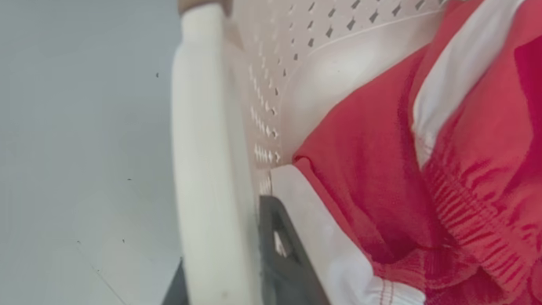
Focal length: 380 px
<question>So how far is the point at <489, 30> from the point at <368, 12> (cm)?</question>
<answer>5.7 cm</answer>
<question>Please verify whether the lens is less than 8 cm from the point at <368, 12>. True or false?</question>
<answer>false</answer>
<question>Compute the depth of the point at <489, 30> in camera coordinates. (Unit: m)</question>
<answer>0.151 m</answer>
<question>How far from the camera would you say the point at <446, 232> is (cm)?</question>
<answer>16.4 cm</answer>
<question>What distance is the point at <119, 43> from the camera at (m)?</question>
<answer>0.223 m</answer>
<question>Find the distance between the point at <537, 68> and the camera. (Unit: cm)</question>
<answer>15.2 cm</answer>
